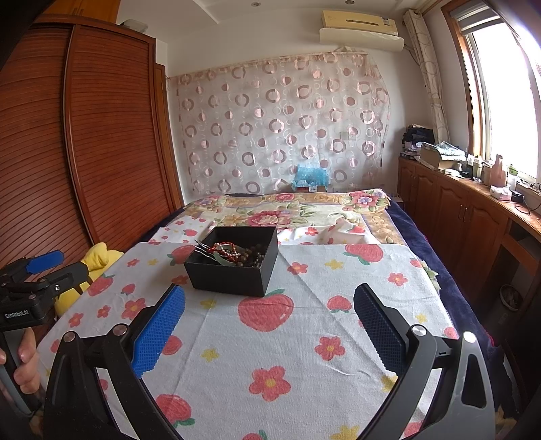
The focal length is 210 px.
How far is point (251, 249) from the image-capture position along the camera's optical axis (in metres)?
0.368

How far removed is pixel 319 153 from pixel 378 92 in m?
0.939

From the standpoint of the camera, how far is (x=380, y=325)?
0.238 feet

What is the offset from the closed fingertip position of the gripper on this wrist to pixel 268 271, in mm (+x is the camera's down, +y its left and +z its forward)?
(32, 3, 196)

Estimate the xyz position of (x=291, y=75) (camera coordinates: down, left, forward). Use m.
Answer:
(-1.509, -0.220, 1.649)

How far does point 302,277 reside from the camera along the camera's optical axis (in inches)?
13.09

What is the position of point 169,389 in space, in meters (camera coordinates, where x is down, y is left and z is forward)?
(0.185, 0.115, 0.165)

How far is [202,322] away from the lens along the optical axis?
0.263 metres

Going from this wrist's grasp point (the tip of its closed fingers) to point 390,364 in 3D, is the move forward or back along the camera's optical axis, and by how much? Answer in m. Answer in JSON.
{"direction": "back", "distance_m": 0.071}

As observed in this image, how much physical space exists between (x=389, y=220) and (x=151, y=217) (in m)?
1.437

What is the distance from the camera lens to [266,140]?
1.997m

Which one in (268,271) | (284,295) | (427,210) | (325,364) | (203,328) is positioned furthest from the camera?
(427,210)

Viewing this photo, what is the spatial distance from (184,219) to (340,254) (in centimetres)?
105.4

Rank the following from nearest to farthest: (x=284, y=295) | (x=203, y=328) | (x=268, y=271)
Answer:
(x=203, y=328), (x=284, y=295), (x=268, y=271)

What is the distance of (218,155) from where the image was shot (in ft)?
6.997

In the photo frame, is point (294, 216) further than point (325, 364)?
Yes

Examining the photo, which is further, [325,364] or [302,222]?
[302,222]

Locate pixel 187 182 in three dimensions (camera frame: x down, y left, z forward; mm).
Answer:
(-542, 990, 2326)

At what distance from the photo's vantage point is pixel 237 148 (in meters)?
2.071

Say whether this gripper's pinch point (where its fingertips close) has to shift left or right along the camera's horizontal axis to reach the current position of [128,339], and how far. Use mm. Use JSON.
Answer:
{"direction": "left", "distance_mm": 55}

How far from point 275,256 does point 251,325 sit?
149 millimetres

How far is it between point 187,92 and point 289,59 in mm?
1157

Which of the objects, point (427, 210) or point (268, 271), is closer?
point (268, 271)

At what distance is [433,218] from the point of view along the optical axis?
128.7 centimetres

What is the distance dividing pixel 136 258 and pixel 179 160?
2.106 meters

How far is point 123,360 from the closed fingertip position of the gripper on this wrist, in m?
0.097

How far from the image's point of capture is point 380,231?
96.0cm
